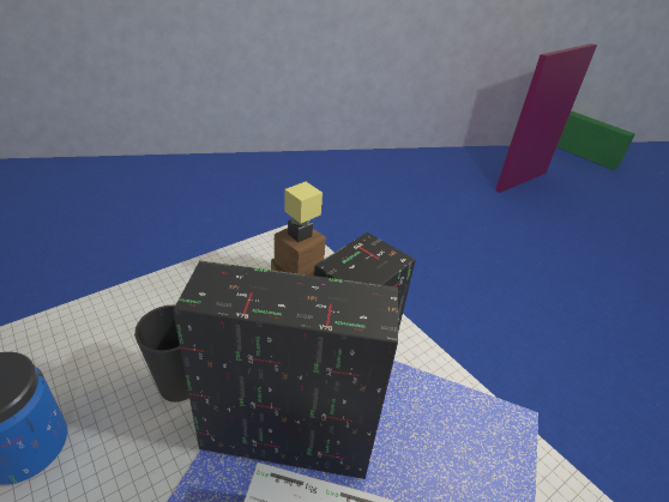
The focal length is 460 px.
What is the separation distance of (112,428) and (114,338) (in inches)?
4.99

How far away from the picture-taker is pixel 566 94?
2403 mm

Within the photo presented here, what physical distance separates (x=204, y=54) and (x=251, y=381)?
91.94 inches

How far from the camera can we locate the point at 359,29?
2412 millimetres

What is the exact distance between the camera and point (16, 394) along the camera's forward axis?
0.386m

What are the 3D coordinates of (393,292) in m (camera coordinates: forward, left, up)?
(0.380, -0.048, -0.034)

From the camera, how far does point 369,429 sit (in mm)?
412

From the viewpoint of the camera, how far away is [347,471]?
46.1cm

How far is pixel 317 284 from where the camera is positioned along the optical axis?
0.380 meters

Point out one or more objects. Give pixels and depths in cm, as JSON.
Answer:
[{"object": "jar", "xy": [4, 417], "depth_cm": 37.9}, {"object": "cup", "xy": [163, 362], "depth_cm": 45.6}, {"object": "block", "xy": [299, 252], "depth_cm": 59.2}]

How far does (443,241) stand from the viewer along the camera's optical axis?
2.169 metres

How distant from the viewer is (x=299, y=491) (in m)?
0.385

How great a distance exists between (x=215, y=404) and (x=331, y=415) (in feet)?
0.348

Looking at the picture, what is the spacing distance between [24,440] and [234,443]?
0.188m

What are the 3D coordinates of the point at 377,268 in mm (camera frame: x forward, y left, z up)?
(479, -43, -18)
